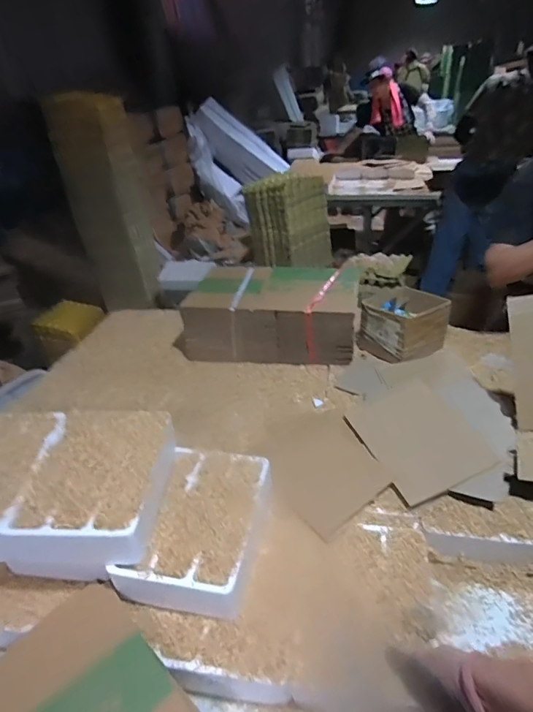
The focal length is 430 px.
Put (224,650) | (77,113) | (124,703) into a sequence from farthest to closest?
(77,113), (224,650), (124,703)

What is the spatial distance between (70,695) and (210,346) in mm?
747

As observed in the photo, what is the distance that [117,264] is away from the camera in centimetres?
246.6

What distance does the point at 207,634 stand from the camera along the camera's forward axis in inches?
23.14

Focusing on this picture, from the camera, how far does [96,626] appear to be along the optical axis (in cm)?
60.1

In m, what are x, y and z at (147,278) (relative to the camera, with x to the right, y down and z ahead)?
(-0.689, -0.447, 2.520)

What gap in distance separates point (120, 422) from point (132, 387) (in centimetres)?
36.6

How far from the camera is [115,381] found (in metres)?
1.111

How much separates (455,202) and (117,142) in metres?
1.830

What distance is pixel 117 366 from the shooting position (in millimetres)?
1161

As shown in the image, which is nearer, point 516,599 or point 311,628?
point 311,628

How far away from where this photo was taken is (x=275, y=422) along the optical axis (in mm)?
939

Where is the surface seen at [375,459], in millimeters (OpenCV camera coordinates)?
(203, 192, 807)

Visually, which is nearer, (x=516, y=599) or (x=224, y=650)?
(x=224, y=650)

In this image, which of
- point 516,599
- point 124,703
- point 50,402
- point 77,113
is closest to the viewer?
point 124,703

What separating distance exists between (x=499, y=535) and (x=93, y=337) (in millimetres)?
1104

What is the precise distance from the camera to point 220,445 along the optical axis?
875 mm

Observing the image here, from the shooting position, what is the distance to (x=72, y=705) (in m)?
0.470

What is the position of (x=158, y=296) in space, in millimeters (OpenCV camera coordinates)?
(-637, -352, 2567)

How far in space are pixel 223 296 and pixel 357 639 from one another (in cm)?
78.0

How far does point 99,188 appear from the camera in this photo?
2.269 metres

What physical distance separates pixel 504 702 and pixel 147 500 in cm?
47.7

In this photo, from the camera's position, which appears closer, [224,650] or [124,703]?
[124,703]
